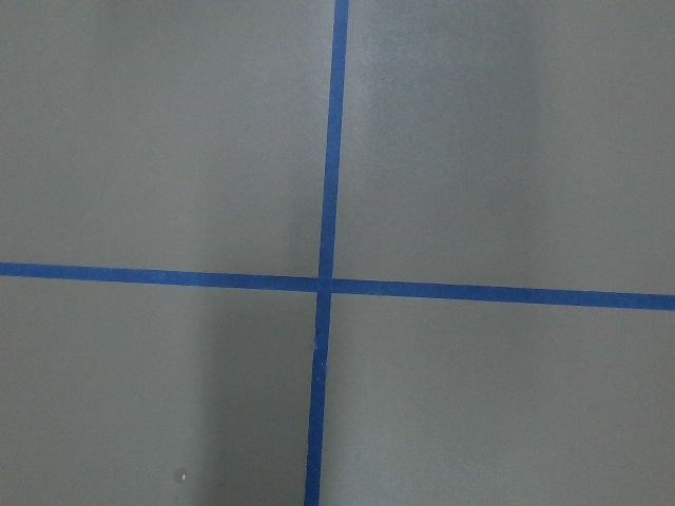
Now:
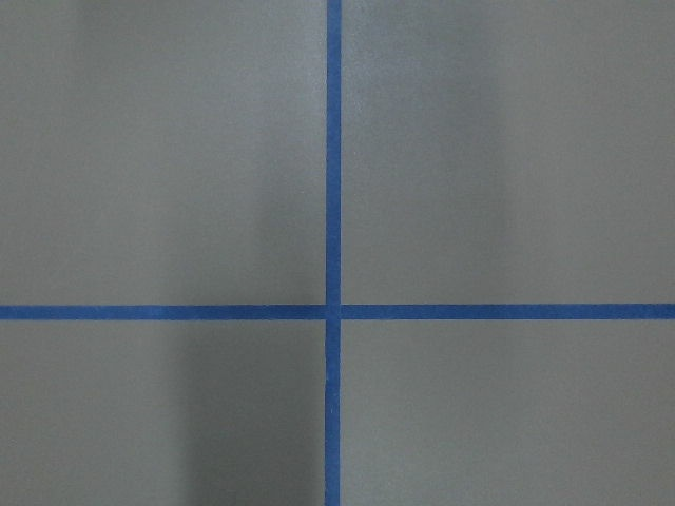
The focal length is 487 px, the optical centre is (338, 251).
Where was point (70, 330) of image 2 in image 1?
[79, 289]
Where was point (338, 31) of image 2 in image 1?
[344, 18]
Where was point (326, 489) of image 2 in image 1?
[309, 453]
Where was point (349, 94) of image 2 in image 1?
[352, 78]
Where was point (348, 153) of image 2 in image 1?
[348, 134]
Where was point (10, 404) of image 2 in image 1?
[21, 355]
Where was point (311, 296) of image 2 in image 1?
[304, 269]
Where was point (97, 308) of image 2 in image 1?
[105, 270]
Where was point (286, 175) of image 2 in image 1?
[288, 153]
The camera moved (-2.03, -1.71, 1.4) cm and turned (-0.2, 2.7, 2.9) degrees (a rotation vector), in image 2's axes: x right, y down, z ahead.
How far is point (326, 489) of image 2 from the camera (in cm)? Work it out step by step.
Match in image 1: (309, 453)
Lens distortion: small
With the camera's turn undone = (309, 453) rotated by (0.2, -2.7, -2.9) degrees = (296, 453)
Disparity in y = 453 − 489 = -36 px
Pixels from centre = 453 − 251 = 202 px
Depth = (focal length × move down − pixels from centre × move ahead) ÷ disparity = (487 × (-1.71) − 202 × 1.4) ÷ (-36) = (-832.77 − 282.8) ÷ (-36) = -1115.57 ÷ (-36) = 31.0 cm
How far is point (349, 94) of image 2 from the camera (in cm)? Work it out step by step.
Match in image 1: (352, 78)
Lens distortion: small
With the camera's turn undone = (352, 78) rotated by (0.2, -2.7, -2.9) degrees = (320, 76)
Disparity in x = 320 − 349 = -29 px
Pixels from centre = 320 − 338 = -18 px
Depth = (focal length × move right − pixels from centre × move ahead) ÷ disparity = (487 × (-2.03) − (-18) × 1.4) ÷ (-29) = (-988.61 − (-25.2)) ÷ (-29) = -963.41 ÷ (-29) = 33.2 cm
